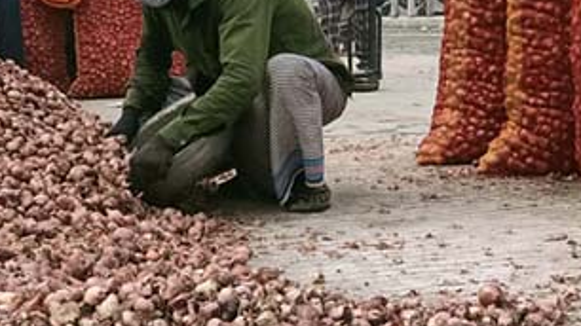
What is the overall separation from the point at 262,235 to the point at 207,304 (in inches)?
49.0

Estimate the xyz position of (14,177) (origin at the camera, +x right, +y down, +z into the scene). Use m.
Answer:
(-0.81, 0.04, 3.34)

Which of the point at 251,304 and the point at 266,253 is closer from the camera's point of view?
the point at 251,304

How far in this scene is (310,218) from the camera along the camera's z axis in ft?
12.1

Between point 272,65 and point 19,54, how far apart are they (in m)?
2.55

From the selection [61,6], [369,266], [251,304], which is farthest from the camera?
[61,6]

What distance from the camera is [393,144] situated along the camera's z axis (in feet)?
17.7

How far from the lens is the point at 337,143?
556 centimetres

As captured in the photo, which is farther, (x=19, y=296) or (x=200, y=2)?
(x=200, y=2)

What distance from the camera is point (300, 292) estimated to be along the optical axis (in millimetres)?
2364

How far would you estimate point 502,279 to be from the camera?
2832 millimetres

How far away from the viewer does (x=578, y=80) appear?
146 inches

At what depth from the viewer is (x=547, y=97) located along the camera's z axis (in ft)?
13.3

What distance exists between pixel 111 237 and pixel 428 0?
2232 centimetres

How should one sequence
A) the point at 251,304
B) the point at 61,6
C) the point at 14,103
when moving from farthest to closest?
the point at 61,6 > the point at 14,103 > the point at 251,304

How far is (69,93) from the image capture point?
24.4 feet

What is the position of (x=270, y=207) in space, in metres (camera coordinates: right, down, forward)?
(-0.07, 0.15, 3.87)

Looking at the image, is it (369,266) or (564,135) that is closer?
(369,266)

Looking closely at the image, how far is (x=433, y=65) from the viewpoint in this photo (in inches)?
419

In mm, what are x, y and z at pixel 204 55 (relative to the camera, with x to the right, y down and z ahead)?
(-279, -345, 3700)

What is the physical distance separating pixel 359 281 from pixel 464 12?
1849 millimetres

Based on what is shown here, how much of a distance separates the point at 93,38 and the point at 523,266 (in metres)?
4.91

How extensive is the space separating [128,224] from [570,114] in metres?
1.73
